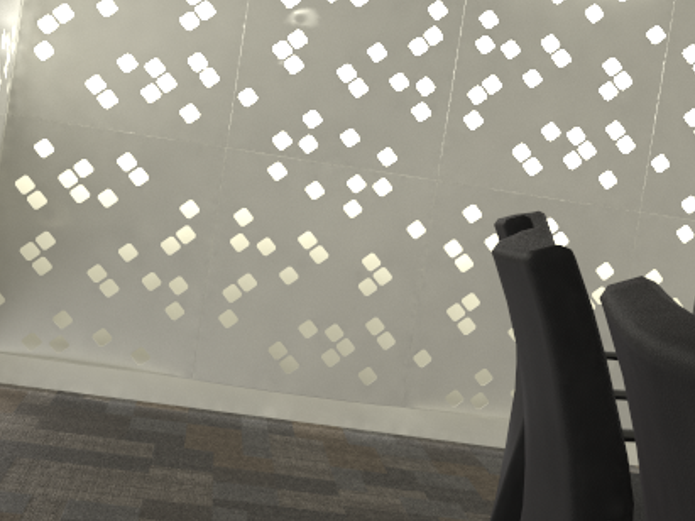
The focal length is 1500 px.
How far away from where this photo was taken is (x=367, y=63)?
4.17 metres

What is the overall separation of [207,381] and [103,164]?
662 mm

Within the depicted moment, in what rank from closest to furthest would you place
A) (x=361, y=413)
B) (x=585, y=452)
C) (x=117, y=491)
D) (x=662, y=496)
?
(x=662, y=496), (x=585, y=452), (x=117, y=491), (x=361, y=413)

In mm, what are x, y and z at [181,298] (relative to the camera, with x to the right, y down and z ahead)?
(-458, 105, 4189)

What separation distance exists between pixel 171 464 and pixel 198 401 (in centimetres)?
76

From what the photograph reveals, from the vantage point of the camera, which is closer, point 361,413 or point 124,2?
point 124,2

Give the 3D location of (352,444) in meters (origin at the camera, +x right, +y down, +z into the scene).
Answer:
(0.02, 0.51, 4.17)

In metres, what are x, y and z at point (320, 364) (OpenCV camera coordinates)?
(-0.07, 0.29, 4.22)

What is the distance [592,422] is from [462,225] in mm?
3056

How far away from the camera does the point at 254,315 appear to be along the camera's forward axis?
420 cm

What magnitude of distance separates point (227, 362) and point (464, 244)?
74 cm

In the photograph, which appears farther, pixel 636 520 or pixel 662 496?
pixel 636 520

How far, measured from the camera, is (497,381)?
4.30m

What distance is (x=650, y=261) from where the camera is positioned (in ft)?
14.1

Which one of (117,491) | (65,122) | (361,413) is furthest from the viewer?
(361,413)

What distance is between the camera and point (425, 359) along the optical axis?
440 cm

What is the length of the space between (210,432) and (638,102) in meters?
1.52

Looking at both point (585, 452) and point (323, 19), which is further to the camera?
point (323, 19)

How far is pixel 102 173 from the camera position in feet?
13.5

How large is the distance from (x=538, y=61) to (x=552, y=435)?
3.08 m

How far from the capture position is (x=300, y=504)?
11.1ft

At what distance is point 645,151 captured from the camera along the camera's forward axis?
4.26 m

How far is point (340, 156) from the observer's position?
4209mm
